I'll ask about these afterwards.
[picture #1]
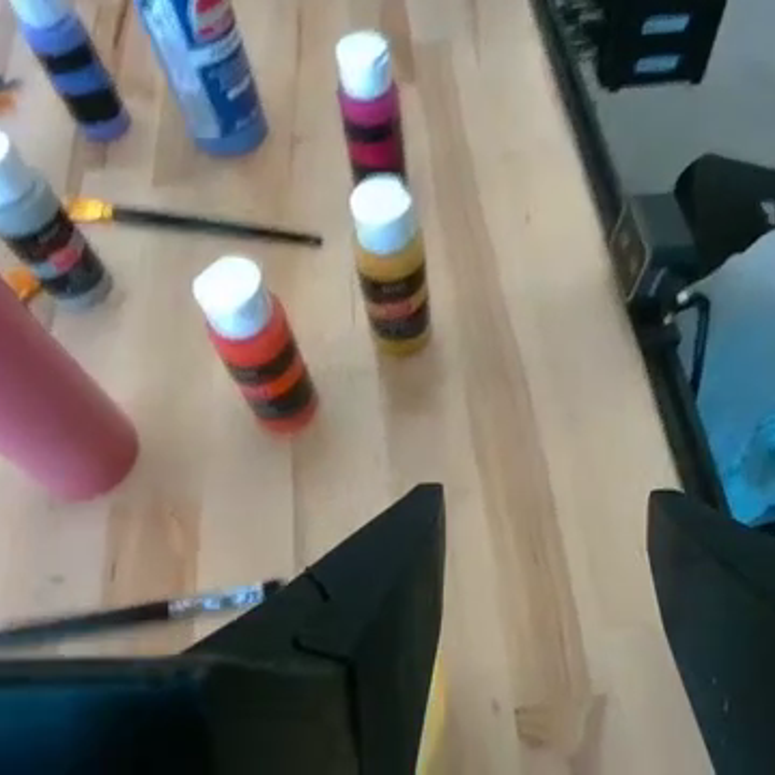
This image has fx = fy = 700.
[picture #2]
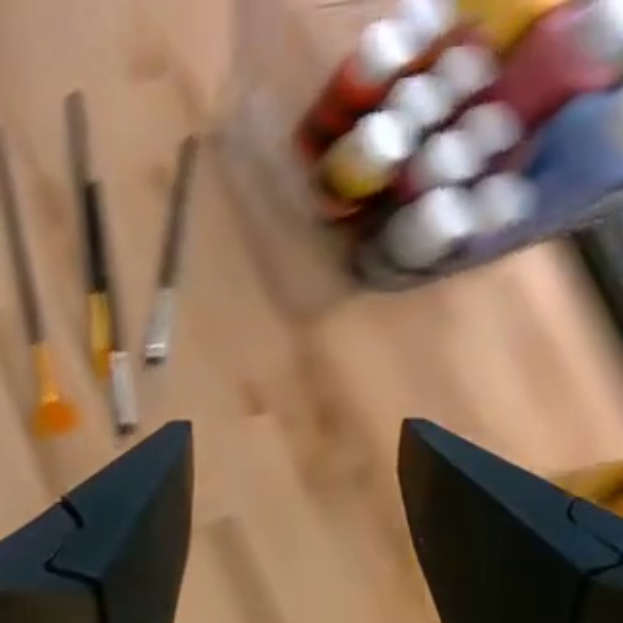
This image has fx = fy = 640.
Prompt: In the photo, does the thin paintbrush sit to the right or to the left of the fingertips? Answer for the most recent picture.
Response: left

